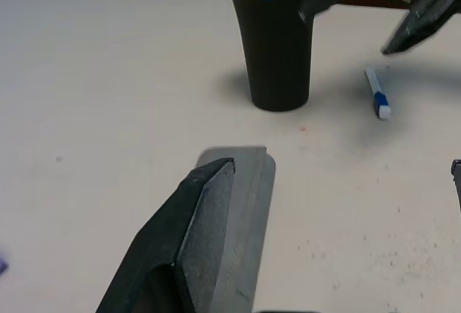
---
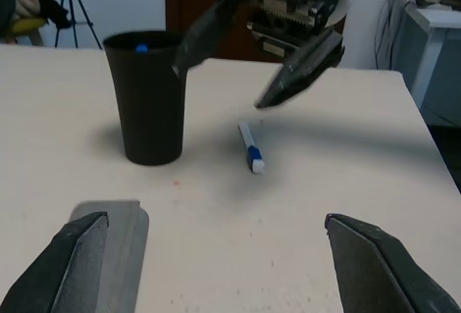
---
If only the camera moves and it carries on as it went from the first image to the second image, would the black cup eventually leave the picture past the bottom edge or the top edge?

the bottom edge

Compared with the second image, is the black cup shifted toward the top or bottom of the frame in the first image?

top

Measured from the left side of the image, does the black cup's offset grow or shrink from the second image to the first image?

grow

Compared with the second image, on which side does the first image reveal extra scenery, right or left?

left

